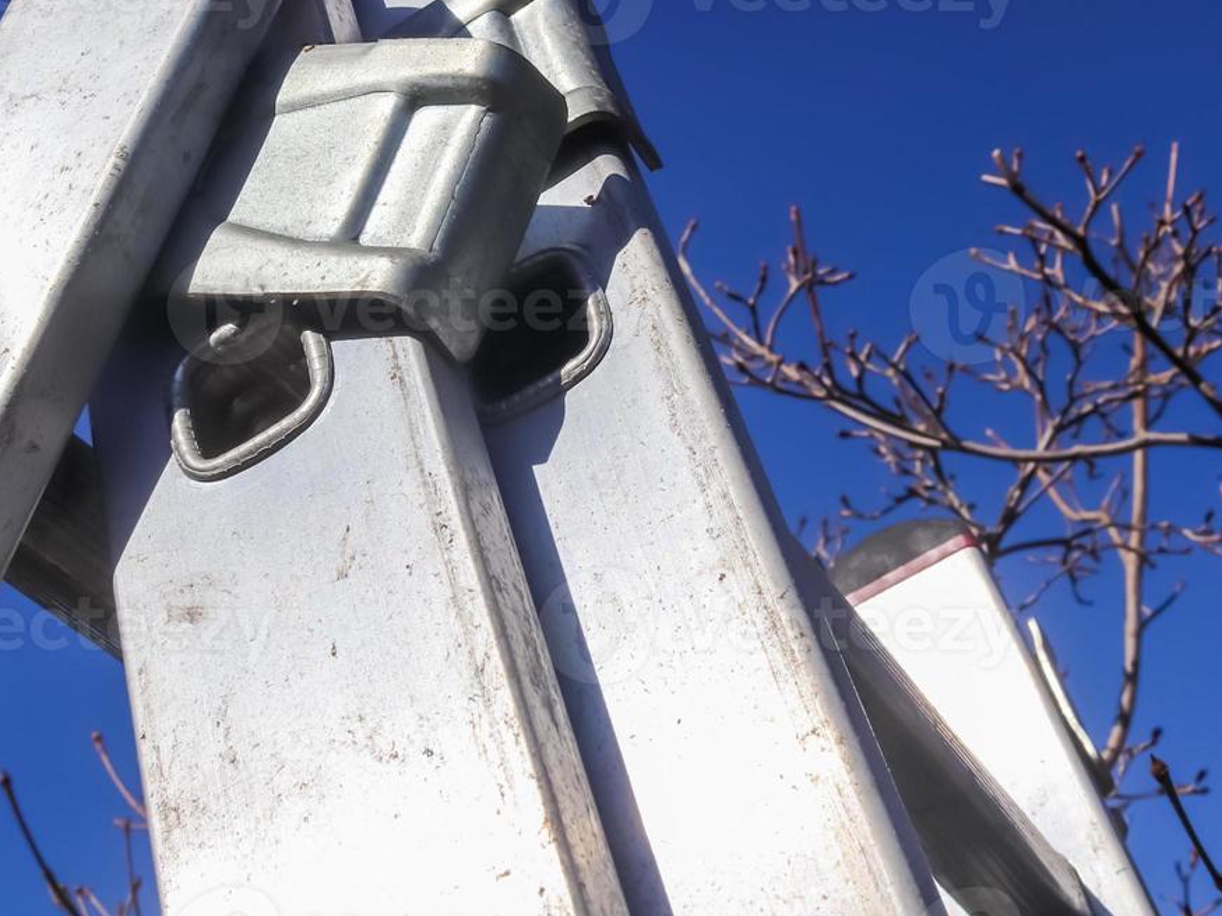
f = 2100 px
the metal clamp located at (386, 190) breadth: 8.3 cm
depth reading for the metal clamp located at (386, 190): 50.6 cm
